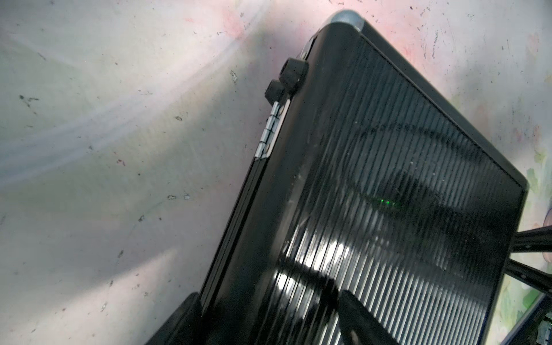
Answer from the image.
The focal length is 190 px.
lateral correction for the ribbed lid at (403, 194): Right.
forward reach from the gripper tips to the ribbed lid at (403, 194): 2.8 centimetres.
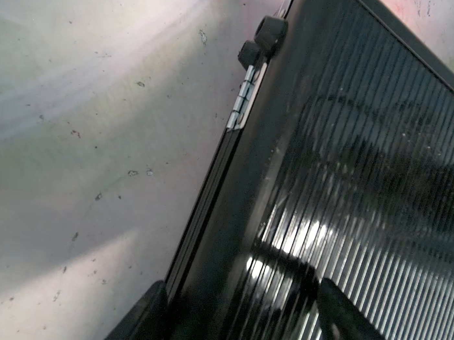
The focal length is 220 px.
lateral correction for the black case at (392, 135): Right.
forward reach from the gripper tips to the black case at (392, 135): 3.7 centimetres.
